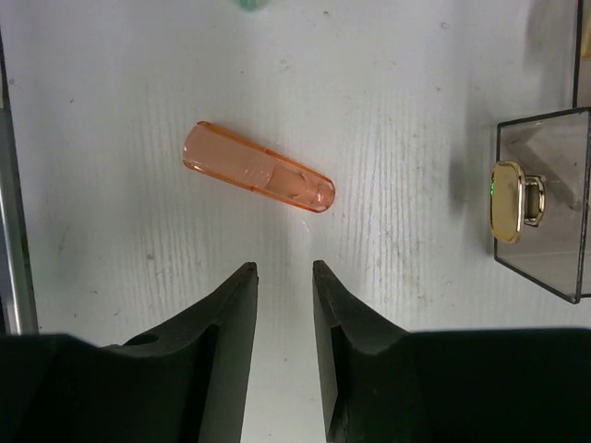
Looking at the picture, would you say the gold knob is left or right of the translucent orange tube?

right

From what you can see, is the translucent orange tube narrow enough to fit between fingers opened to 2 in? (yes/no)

yes

